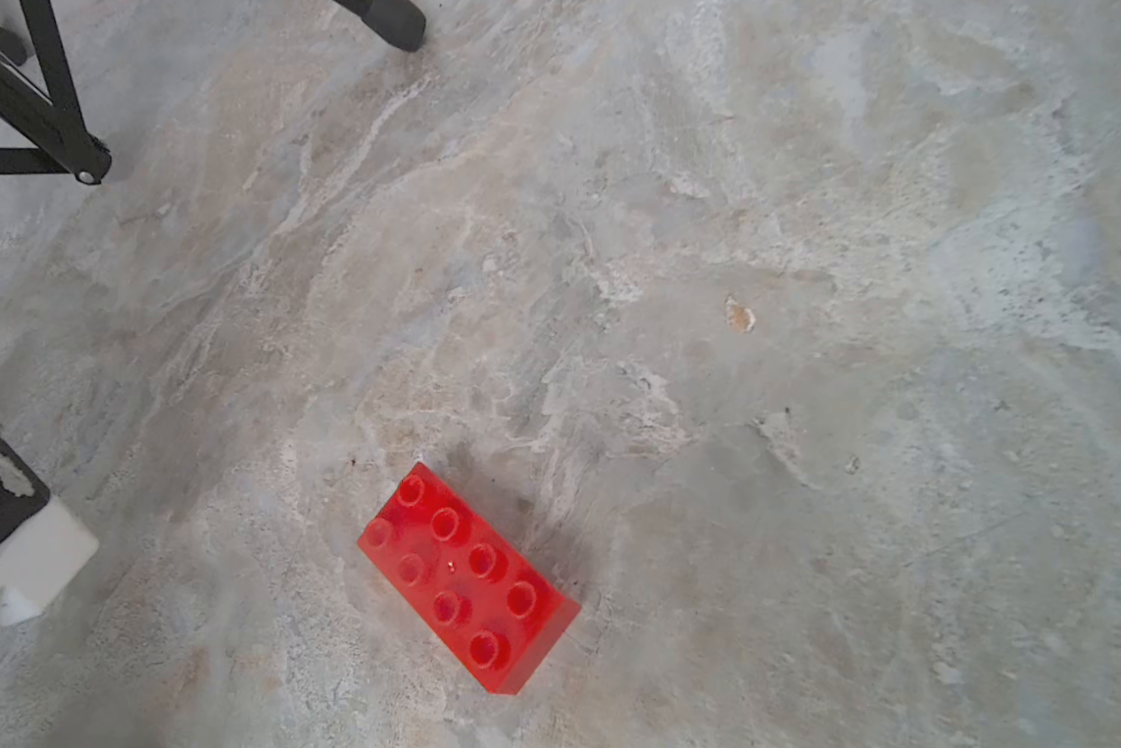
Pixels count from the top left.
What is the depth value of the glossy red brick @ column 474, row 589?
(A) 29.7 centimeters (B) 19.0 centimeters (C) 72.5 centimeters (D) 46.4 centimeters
B

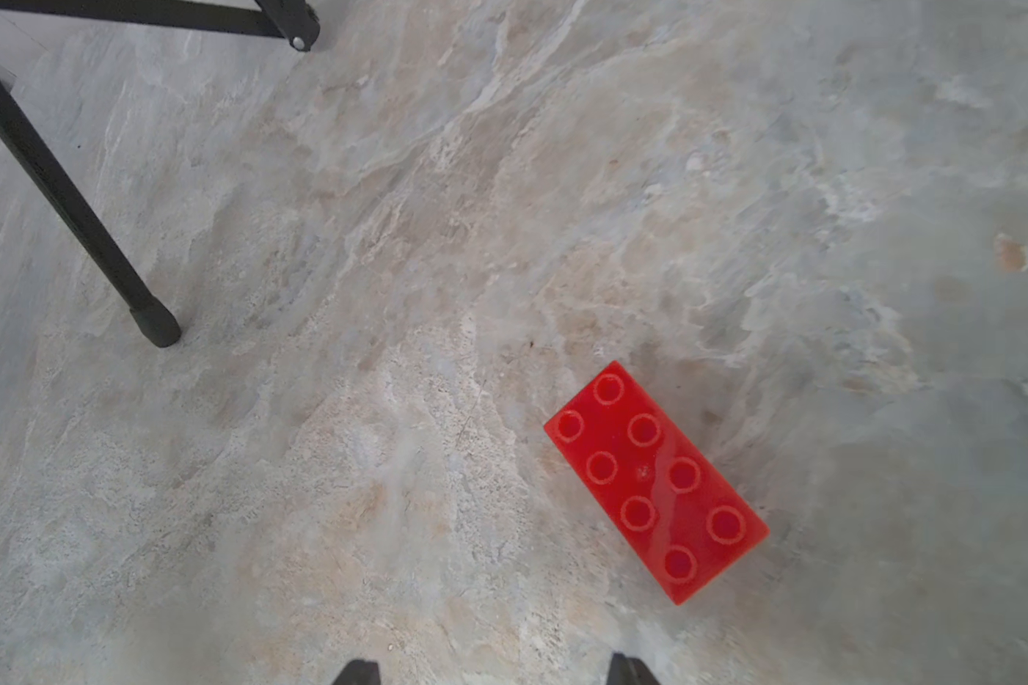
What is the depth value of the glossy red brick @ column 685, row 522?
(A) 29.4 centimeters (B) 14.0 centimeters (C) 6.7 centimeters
B

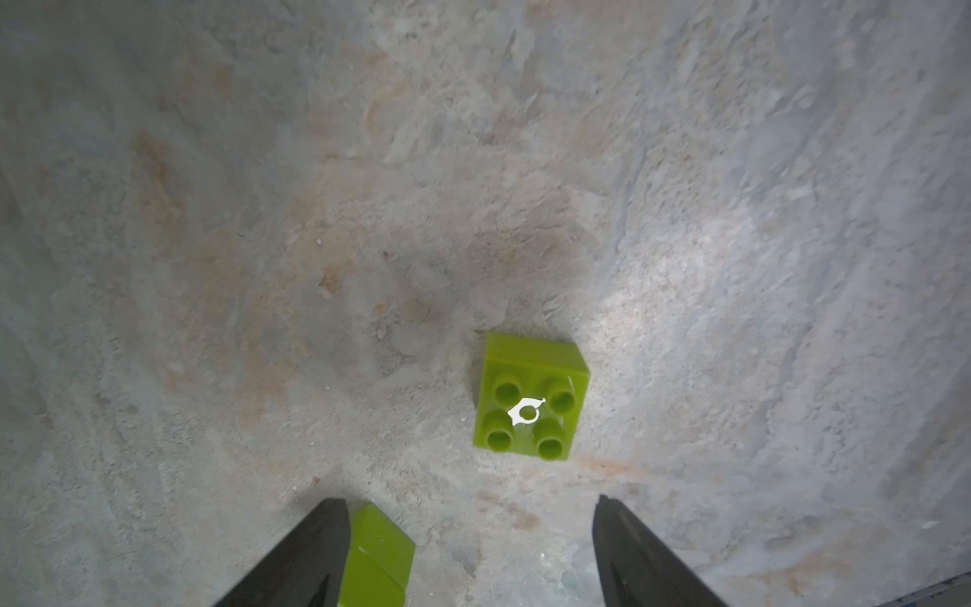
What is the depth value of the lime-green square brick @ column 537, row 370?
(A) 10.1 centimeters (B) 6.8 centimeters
A

